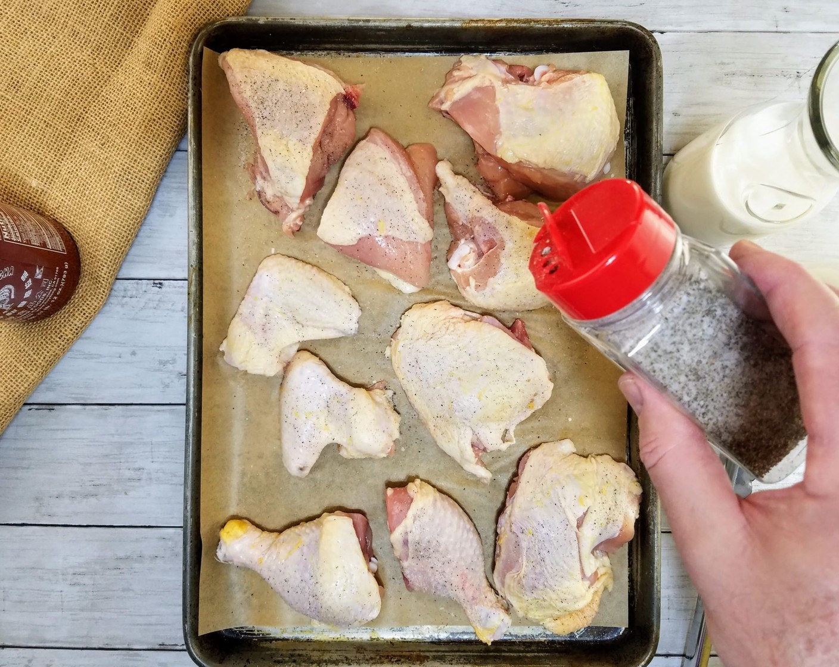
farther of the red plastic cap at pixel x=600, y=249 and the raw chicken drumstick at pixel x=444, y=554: The raw chicken drumstick
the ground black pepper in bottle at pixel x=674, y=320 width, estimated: 7.2 cm
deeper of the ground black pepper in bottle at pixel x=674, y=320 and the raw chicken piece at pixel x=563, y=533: The raw chicken piece
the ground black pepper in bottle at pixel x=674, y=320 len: 16.8 cm
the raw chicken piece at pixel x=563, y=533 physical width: 11.2 cm
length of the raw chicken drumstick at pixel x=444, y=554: 12.2 cm
